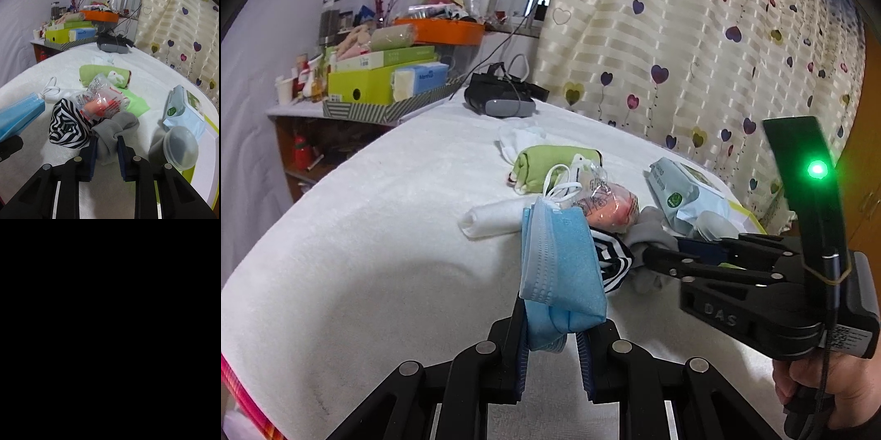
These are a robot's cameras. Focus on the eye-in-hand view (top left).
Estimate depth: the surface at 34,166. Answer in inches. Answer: Its depth is about 4.4 in.
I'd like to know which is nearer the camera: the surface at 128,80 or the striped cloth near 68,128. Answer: Pretty sure it's the striped cloth near 68,128.
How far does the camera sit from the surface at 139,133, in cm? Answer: 18.3 cm or so.
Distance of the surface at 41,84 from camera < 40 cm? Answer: Yes
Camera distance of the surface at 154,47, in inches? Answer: About 20.5 in.
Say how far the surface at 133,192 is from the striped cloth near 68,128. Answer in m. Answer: ~0.137 m
